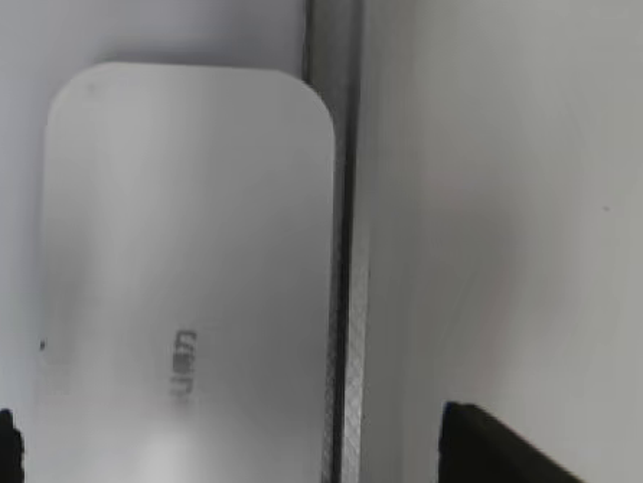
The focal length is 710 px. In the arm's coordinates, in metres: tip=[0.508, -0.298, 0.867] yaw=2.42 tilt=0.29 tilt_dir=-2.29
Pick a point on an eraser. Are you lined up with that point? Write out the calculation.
Eraser: pixel (182, 362)
Going straight down, the gripper lands at: (225, 405)
Gap right in the image ≈ -0.009 m
Gap up in the image ≈ 0.009 m
Image right, in the arm's axes = (cos(yaw), sin(yaw)) = (cos(2.42), sin(2.42)) = (-0.751, 0.661)
Image up, in the arm's axes = (-sin(yaw), cos(yaw)) = (-0.661, -0.751)
Move = gap right × image right + gap up × image up = -0.009 × (-0.751, 0.661) + 0.009 × (-0.661, -0.751) = (0.001, -0.013) m
Goal = tip + move = (0.508, -0.298) + (0.001, -0.013) = (0.509, -0.311) m
Length of the move = √(0.001² + (-0.013)²) = 0.013 m
Lined up (within 0.02 m)? 0.013 < 0.02, so yes
